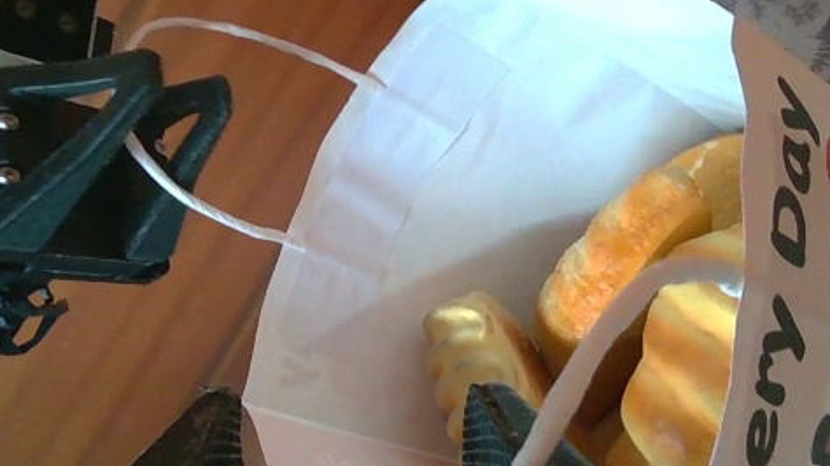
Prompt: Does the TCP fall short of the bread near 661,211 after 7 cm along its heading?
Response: Yep.

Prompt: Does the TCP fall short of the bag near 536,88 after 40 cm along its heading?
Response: Nope.

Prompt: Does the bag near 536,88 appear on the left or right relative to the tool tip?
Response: The answer is right.

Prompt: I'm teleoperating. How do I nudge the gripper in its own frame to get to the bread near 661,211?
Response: You'd move 12.0 cm to the right, 5.2 cm down and 15.6 cm forward.

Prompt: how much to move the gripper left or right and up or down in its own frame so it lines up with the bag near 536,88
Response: To line the gripper up with the bag near 536,88 in its own frame, it should move 8.2 cm to the right and 2.1 cm down.

